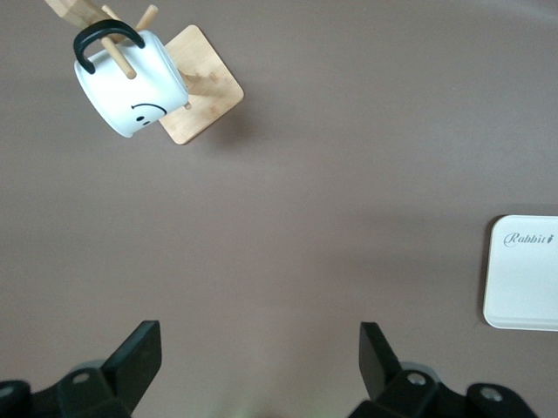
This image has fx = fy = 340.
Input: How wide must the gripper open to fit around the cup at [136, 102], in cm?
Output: 9.2cm.
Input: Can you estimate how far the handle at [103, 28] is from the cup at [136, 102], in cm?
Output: 6.9cm.
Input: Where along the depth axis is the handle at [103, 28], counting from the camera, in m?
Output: 0.307m.
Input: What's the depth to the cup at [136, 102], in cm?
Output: 34.5cm.
